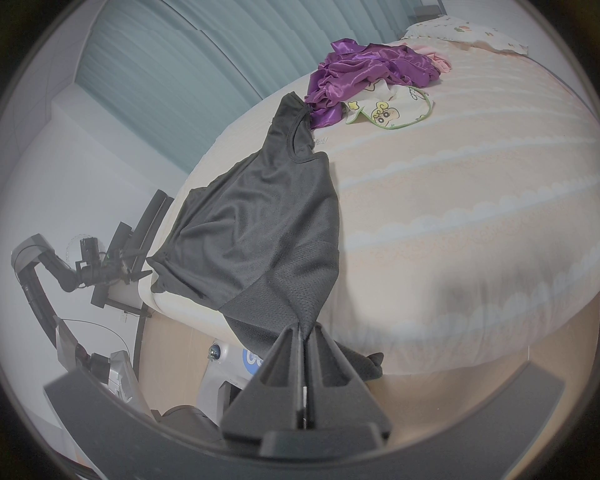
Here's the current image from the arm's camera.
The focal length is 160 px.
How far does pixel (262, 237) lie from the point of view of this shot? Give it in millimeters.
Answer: 184
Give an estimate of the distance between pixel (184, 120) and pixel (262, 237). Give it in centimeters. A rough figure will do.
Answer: 220
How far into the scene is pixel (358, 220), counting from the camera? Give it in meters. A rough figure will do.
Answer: 0.15
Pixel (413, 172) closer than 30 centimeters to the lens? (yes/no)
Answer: Yes
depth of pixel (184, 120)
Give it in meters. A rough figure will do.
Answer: 1.34
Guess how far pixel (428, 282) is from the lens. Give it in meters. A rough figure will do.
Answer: 0.09
